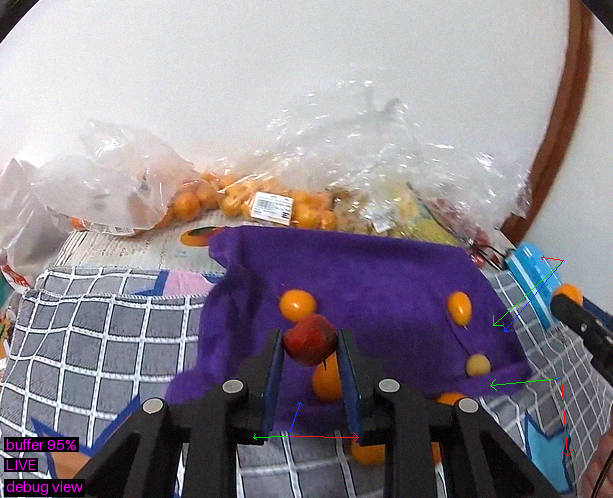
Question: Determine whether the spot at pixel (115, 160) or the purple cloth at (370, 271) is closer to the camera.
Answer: The spot at pixel (115, 160) sits closer.

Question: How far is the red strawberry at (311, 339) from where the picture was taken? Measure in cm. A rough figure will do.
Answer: About 10 centimeters from the camera.

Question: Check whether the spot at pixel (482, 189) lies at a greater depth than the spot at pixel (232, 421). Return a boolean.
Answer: True

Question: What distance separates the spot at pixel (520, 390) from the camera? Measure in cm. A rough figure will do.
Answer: Depth: 20 centimeters.

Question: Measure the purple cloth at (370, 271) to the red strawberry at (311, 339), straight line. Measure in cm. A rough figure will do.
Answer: That's roughly 23 centimeters.

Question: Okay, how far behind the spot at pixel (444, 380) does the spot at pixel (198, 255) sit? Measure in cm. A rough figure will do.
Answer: 8 centimeters.

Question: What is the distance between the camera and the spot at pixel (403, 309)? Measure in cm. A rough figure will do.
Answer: Somewhere near 28 centimeters.

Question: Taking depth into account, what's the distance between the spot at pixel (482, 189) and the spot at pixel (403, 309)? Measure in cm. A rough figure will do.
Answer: The distance is about 23 centimeters.

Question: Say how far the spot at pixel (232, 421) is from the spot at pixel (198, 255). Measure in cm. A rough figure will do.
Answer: The distance is about 26 centimeters.

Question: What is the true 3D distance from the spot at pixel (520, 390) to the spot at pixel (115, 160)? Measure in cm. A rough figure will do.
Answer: About 50 centimeters apart.

